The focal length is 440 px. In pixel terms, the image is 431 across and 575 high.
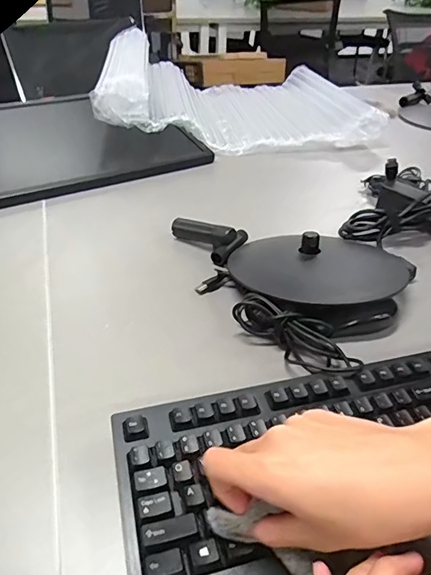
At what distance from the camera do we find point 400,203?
684 millimetres

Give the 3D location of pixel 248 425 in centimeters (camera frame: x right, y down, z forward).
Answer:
(2.7, 11.1, 35.8)

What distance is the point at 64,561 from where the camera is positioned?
11.85 inches

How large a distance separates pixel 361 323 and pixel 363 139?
60.4cm

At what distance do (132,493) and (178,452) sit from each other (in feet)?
0.142

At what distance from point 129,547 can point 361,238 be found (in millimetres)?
507

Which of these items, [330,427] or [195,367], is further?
[195,367]

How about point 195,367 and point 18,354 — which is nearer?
point 195,367

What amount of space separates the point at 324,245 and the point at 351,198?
0.684ft

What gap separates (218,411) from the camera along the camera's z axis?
368mm

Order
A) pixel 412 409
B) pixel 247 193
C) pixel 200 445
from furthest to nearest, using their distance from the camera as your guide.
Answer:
1. pixel 247 193
2. pixel 412 409
3. pixel 200 445

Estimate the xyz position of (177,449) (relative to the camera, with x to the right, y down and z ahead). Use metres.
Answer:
(-0.030, 0.125, 0.343)

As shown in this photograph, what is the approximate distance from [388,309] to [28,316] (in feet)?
1.405

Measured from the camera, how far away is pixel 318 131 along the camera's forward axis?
0.963m

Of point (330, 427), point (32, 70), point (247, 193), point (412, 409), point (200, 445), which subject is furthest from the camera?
point (32, 70)

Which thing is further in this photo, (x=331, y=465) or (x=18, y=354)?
(x=18, y=354)

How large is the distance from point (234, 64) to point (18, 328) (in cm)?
216.2

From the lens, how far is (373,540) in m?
0.235

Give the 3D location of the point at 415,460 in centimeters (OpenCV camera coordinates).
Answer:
(10.8, 9.4, 24.0)

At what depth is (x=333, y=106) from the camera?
1012 mm

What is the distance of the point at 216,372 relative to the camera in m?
0.448

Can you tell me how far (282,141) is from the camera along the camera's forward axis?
938mm

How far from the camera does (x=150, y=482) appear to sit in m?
0.320
